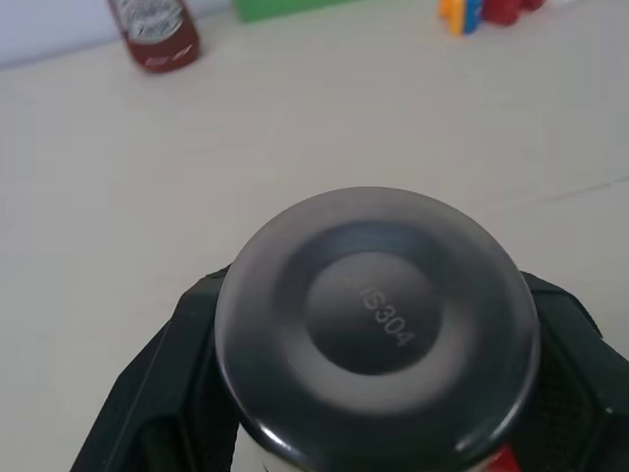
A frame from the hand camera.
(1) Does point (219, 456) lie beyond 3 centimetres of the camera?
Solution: Yes
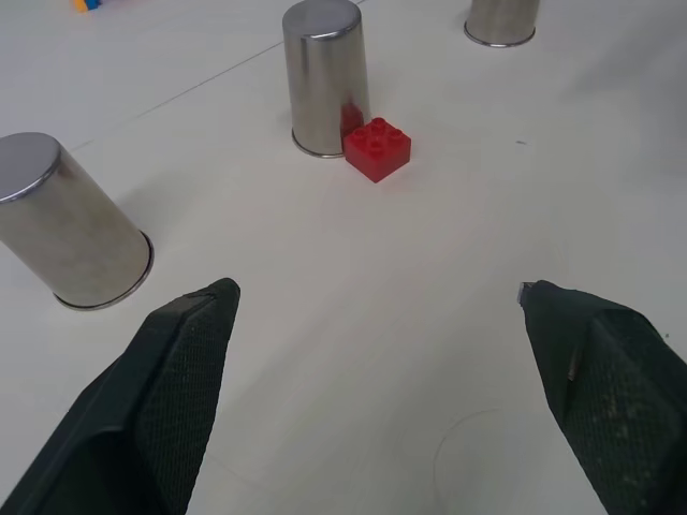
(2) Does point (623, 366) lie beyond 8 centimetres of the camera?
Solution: No
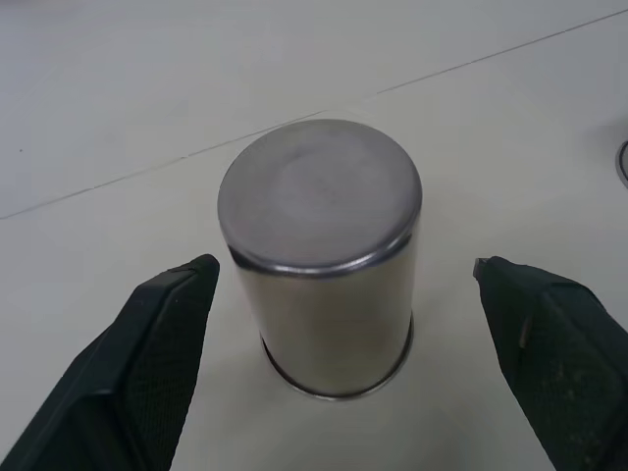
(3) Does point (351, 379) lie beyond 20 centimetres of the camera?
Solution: No
